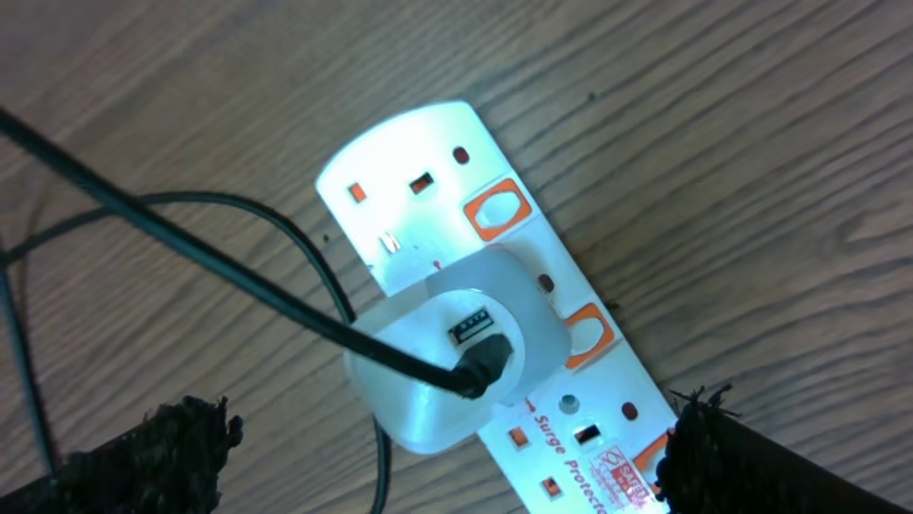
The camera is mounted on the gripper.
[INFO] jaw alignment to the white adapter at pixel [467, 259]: right by 0.4 cm, up by 1.0 cm
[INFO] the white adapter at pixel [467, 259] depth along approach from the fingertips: 5.9 cm
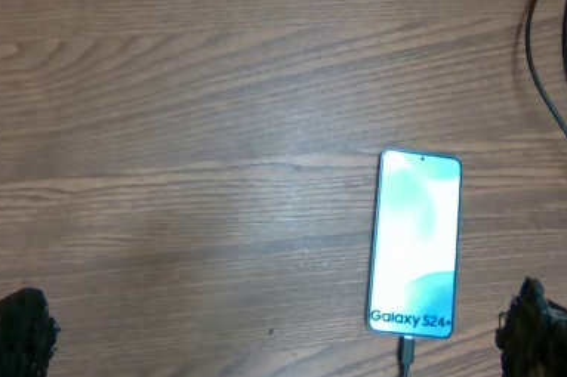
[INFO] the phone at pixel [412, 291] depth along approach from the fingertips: 24.5 cm
